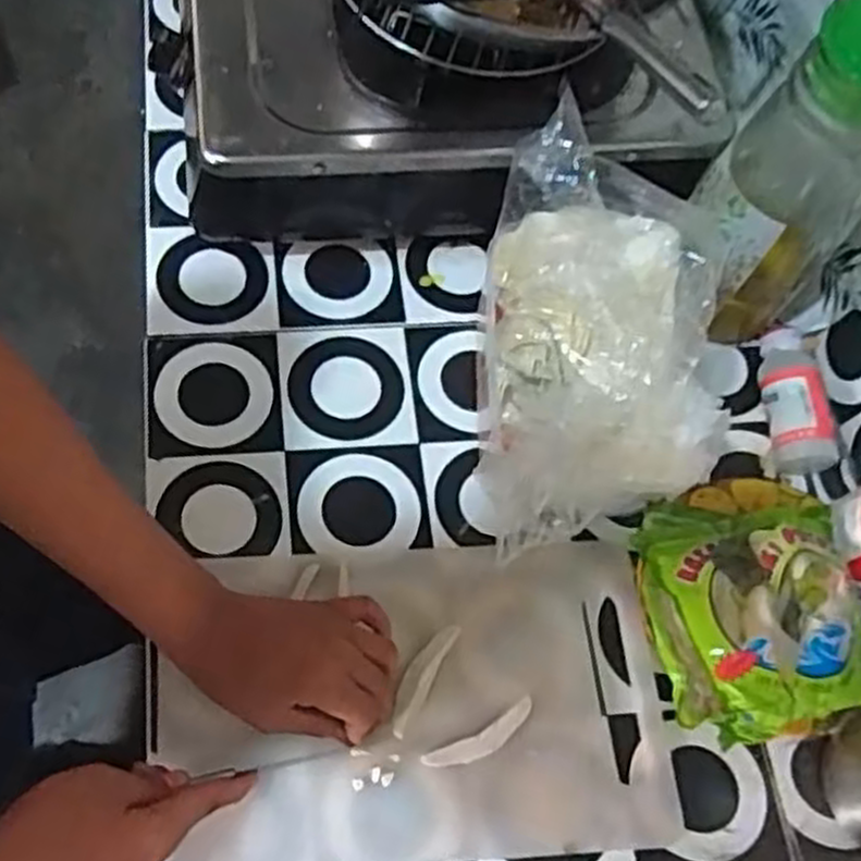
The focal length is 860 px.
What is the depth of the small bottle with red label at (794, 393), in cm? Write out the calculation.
Edges: (793, 329), (803, 476)
Actual span ≈ 10.9 cm
Span in the image = √((803 - 793)² + (476 - 329)²) = 147 px
Depth = focal length × actual span / span in the image = 860 × 10.9 / 147 = 63.8 cm
